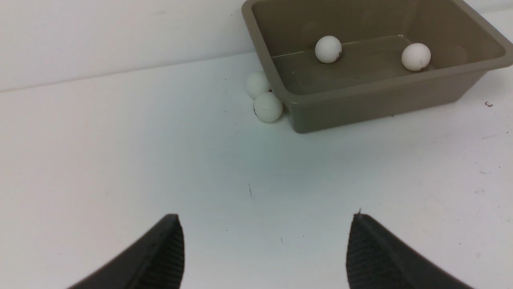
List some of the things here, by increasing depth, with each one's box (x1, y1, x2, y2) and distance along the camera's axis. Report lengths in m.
white ball: [253, 92, 283, 122]; 0.460 m
white ball: [246, 71, 271, 99]; 0.484 m
white ball: [402, 43, 431, 71]; 0.518 m
white ball: [315, 36, 342, 63]; 0.529 m
gray plastic bin: [242, 0, 513, 133]; 0.536 m

